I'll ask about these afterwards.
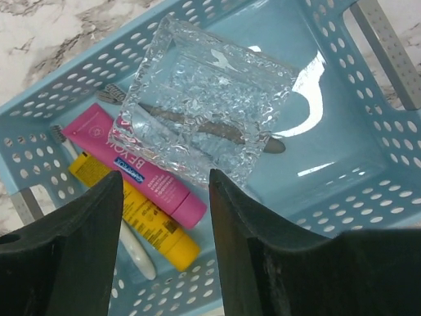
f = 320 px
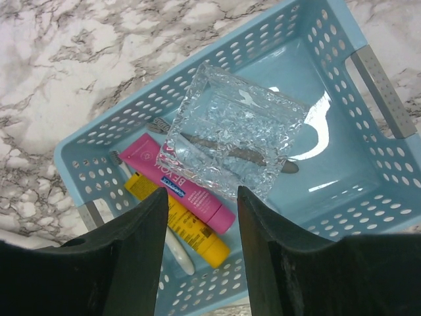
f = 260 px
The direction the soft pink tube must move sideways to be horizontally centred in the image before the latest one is right.
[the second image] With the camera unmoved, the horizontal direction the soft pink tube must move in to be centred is right.
